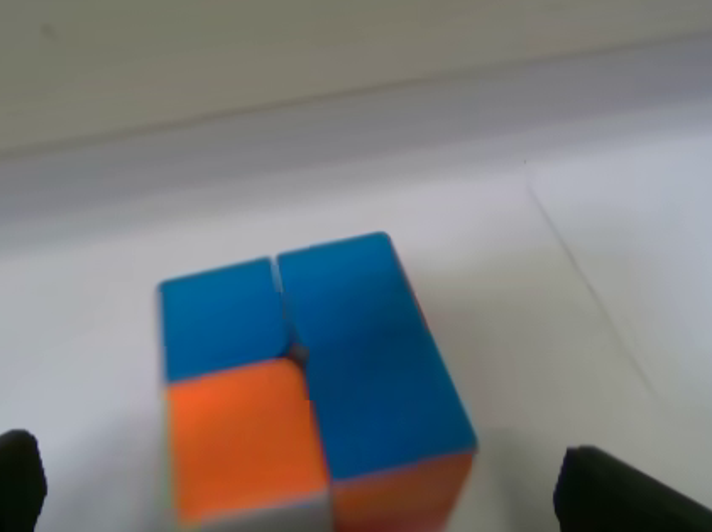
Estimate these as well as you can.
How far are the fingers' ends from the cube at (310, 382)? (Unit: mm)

Roughly 12 mm

